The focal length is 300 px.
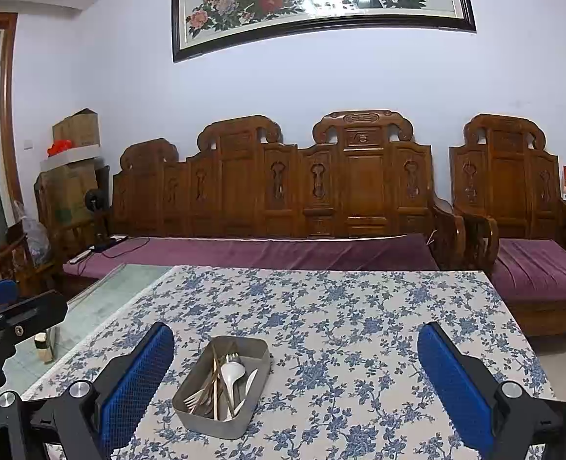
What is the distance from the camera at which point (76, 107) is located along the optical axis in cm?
200.3

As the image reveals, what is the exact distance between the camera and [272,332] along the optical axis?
662 millimetres

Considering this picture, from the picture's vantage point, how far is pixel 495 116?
1.207 meters

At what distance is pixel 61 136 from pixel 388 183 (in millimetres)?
2376

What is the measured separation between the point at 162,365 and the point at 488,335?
67.4 cm

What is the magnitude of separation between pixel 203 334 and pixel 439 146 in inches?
55.37

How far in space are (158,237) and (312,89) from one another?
4.306ft

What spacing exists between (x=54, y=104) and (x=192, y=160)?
1529 mm

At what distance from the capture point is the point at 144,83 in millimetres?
1762

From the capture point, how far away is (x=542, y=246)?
42.13 inches

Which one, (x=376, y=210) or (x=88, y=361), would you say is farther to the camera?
(x=376, y=210)

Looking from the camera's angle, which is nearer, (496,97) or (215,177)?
(496,97)

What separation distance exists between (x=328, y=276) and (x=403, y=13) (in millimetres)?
1430

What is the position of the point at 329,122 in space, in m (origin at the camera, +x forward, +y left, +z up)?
(1.495, -0.238, 0.563)

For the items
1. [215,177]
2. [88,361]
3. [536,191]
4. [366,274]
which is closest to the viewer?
[88,361]

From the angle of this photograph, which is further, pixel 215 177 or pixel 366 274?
pixel 215 177

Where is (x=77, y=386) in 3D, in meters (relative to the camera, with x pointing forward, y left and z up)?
(0.066, 0.063, -0.046)

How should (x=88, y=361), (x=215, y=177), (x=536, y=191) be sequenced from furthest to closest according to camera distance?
1. (x=215, y=177)
2. (x=536, y=191)
3. (x=88, y=361)

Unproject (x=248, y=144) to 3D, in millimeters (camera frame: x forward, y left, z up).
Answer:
(1647, 194, 481)

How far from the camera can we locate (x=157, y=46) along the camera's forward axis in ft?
5.417

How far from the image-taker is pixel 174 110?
1759 millimetres

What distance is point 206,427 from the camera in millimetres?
383

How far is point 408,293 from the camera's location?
74.6cm
